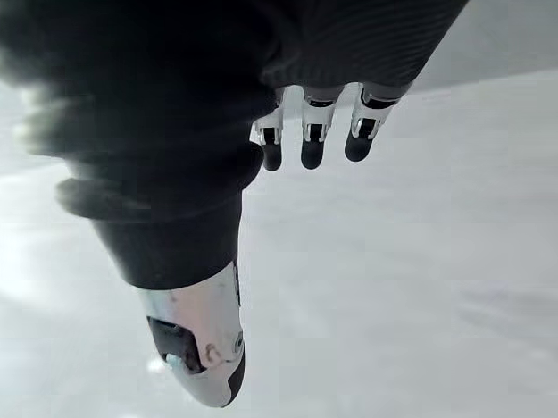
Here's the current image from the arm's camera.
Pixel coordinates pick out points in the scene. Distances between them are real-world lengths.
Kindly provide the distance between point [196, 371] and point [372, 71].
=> 9.3 cm
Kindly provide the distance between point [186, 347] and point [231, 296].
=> 1.8 cm
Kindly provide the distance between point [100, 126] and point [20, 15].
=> 1.5 cm
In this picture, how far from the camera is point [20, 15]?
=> 3.3 cm
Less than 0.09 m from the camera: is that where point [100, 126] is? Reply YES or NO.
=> YES
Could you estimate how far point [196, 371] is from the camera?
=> 7.5 cm
